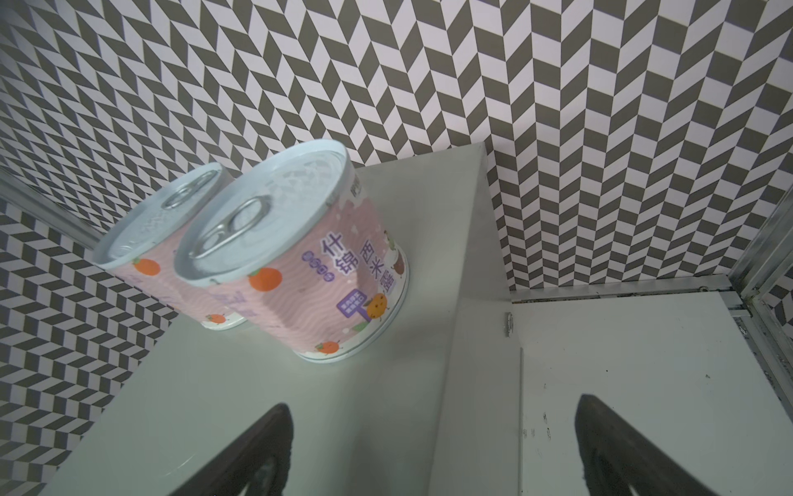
Where's the pink-labelled can at 287,246 relative to the claw, left or right?
Left
To aim straight at the pink-labelled can at 287,246, how far up or down in the tool frame should the gripper travel?
Up by 2.0 inches
Going 1.8 inches along the direction the fingers point: short of the pink-labelled can at 287,246 still?
No
